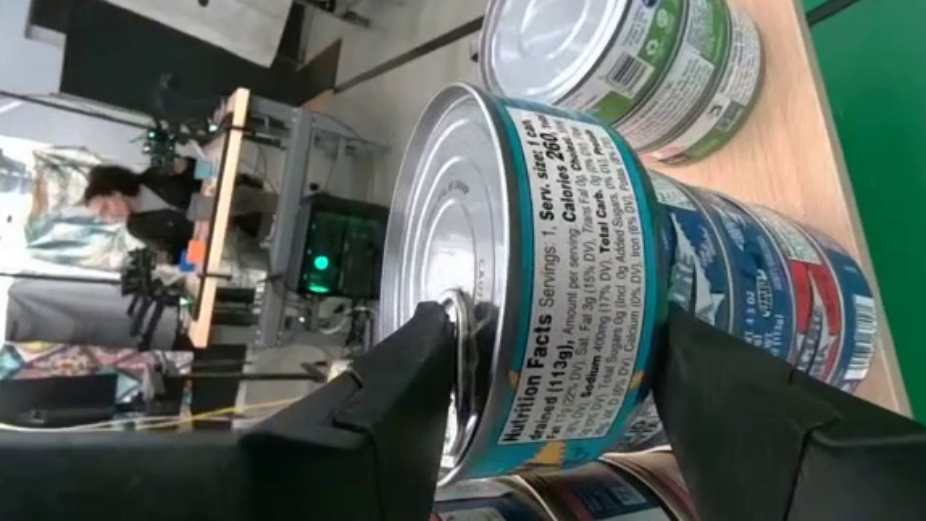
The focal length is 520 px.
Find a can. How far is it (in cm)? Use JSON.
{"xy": [525, 225], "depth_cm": 8.5}
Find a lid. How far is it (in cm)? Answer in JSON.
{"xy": [557, 2], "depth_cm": 20.5}
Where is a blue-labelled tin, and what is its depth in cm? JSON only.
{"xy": [762, 291], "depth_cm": 14.2}
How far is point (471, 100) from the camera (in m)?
0.102
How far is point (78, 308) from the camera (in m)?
3.328
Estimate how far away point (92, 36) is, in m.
3.656
